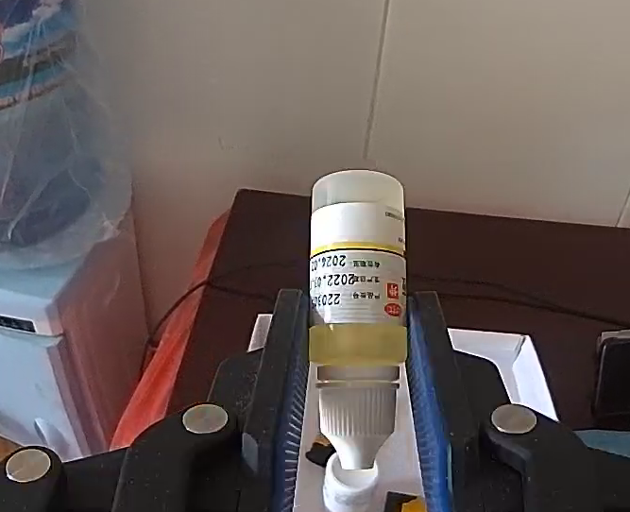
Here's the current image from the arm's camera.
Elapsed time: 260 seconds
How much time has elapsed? 260 seconds
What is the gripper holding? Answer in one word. Bottle
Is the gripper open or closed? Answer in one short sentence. It is closed around an object.
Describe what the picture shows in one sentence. Black gripper fingers hold an upside-down bottle with a white nozzle over a white box on a dark table, with a plastic-covered water dispenser on the left.
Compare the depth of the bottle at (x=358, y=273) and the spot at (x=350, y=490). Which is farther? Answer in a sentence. The spot at (x=350, y=490) is further away.
